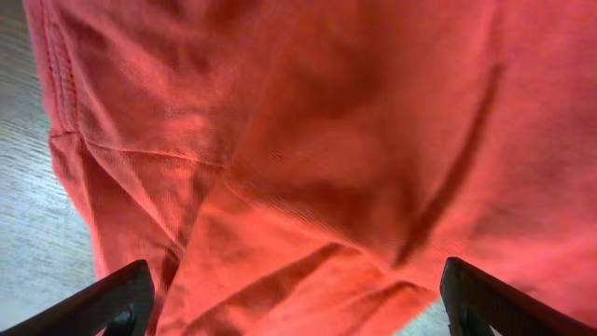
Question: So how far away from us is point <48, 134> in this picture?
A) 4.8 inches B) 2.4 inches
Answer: A)

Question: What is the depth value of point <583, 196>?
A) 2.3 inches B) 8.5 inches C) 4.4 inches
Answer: C)

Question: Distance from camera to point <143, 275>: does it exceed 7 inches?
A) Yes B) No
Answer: B)

